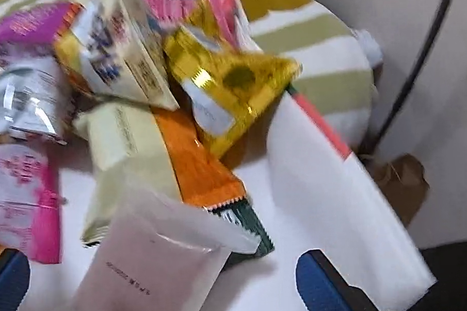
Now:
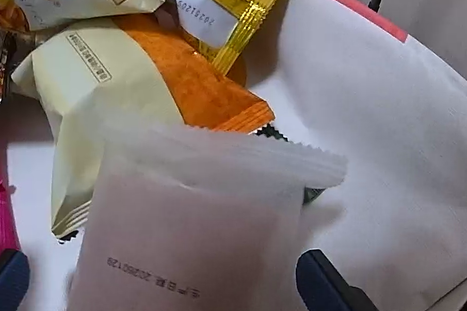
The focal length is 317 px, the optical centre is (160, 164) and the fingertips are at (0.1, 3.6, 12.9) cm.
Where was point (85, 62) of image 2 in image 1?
[122, 136]
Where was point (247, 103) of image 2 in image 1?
[227, 181]
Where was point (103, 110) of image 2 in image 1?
[127, 172]
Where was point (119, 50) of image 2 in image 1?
[146, 132]
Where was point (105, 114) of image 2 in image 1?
[127, 175]
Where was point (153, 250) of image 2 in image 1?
[133, 264]
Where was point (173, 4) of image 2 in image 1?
[190, 101]
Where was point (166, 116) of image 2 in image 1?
[166, 183]
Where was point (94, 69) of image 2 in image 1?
[127, 142]
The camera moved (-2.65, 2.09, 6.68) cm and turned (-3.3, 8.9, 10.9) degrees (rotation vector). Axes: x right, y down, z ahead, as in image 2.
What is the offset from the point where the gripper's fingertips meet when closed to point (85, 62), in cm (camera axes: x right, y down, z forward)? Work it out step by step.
In image 1: (122, 136)
Lens distortion: too large to triangulate
Depth by eye ~ 12.6 cm
Right of the camera ~ -3.2 cm
Down from the camera ~ -4.3 cm
Offset = (right, down, depth) - fingertips = (-3.2, -4.3, 12.6) - (0.1, 3.6, 12.9) = (-3.3, -7.9, -0.3) cm
Between the fingers? no
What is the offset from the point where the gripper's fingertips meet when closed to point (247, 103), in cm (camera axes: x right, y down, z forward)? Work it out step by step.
In image 1: (227, 181)
Lens distortion: small
With the camera's turn undone = (227, 181) rotated by (3.3, -8.9, -10.9) degrees = (177, 155)
Parallax in x = 177 - 247 = -70 px
Pixels from centre = 177 - 160 = 17 px
Depth = (focal length * move right - pixels from centre * move ahead) / parallax = (317 * (-2.65) - 17 * 6.68) / (-70) = (-840.05 - 113.56) / (-70) = -953.61 / (-70) = 13.6 cm
Right of the camera ~ 3.9 cm
Down from the camera ~ -2.7 cm
Offset = (right, down, depth) - fingertips = (3.9, -2.7, 13.6) - (0.1, 3.6, 12.9) = (3.8, -6.3, 0.7) cm
Between the fingers? no
